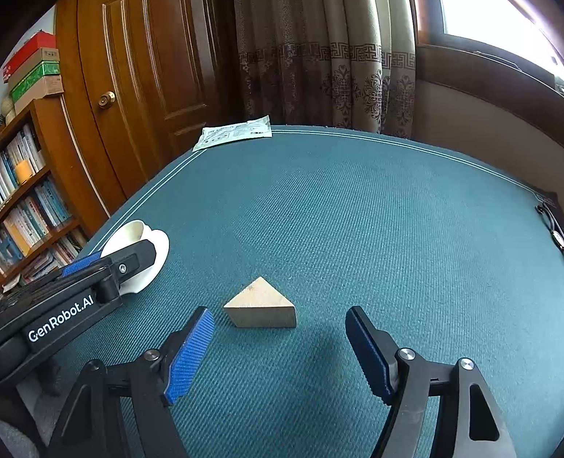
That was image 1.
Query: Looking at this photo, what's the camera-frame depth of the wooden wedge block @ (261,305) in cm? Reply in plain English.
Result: The picture puts the wooden wedge block @ (261,305) at a depth of 10.9cm.
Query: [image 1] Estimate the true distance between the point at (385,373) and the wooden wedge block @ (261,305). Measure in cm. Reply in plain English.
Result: The wooden wedge block @ (261,305) lies at a distance from the point at (385,373) of about 6.9cm.
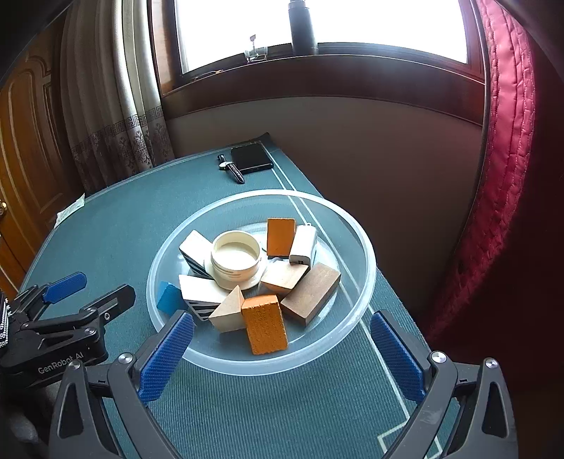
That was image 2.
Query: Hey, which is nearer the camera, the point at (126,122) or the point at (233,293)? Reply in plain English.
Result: In this photo, of the point at (126,122) and the point at (233,293), the one closer to the camera is the point at (233,293).
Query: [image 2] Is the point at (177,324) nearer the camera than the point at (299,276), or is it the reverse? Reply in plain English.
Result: Between the point at (177,324) and the point at (299,276), the one more in the foreground is the point at (177,324).
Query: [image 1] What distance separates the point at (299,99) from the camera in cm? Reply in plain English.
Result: The distance between the lens and the point at (299,99) is 62.4cm.
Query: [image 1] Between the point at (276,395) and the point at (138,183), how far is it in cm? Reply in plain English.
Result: The 3D distance between the point at (138,183) and the point at (276,395) comes to 101.2cm.
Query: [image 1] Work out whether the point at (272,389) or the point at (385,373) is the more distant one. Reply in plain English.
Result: Between the point at (272,389) and the point at (385,373), the object deeper in the scene is the point at (272,389).
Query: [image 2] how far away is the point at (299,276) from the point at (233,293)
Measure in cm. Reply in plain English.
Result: The distance from the point at (233,293) to the point at (299,276) is 5.8cm.
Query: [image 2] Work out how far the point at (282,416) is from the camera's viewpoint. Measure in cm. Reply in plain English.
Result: Seen from the camera, the point at (282,416) lies at a depth of 12.4cm.
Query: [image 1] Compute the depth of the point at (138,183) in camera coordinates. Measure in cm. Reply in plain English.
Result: Along the camera's viewing axis, the point at (138,183) is 83.0cm out.
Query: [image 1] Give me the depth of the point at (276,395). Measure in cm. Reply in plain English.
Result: The scene depth at the point at (276,395) is 9.6cm.
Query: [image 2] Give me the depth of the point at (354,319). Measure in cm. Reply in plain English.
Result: The z-distance from the camera to the point at (354,319) is 14.4cm.
